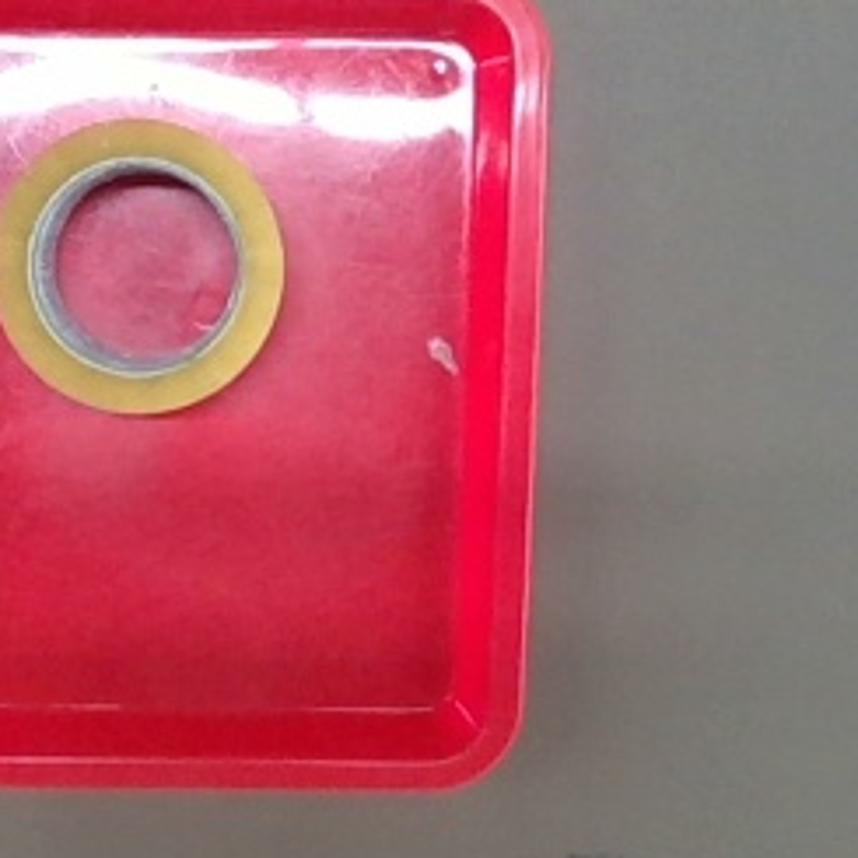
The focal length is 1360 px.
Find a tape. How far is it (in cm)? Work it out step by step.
Pixel: (113, 148)
Edge pixels: (136, 120), (136, 414)
Size in the image = 414 - 120 = 294 px
True size ≈ 11.1 cm
Depth = focal length × true size / size in the image = 1360 × 11.1 / 294 = 51.3 cm
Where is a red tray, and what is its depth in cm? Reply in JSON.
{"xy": [246, 583], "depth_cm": 58.1}
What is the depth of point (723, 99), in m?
0.563
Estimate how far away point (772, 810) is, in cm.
59.9
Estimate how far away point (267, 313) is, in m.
0.520
